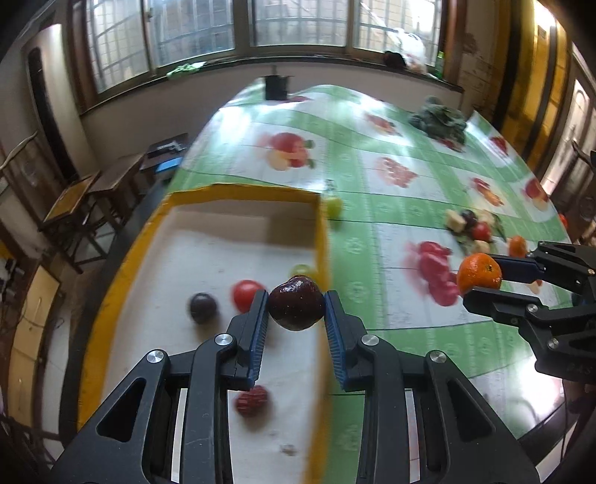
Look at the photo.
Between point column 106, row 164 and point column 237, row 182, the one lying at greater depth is point column 106, row 164.
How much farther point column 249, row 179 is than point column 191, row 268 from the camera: 88 millimeters.
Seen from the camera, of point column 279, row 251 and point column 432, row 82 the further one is point column 432, row 82.
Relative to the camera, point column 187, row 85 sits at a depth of 1030 millimeters.
